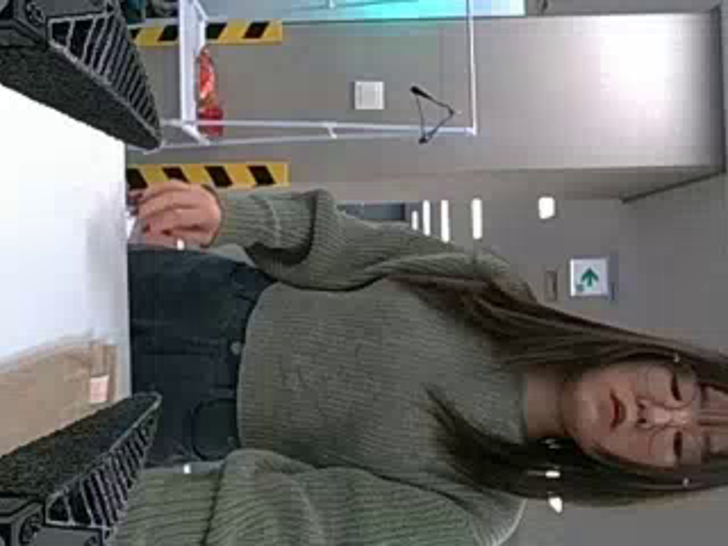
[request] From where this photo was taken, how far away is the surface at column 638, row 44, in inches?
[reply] 84.1
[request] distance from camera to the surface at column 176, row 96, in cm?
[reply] 212.7
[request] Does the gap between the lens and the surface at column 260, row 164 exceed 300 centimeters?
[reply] nope
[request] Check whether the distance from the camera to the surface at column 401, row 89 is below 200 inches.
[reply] yep
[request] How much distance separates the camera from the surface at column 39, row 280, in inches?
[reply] 18.7
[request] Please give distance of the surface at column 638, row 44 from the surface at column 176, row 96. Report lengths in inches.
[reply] 79.6
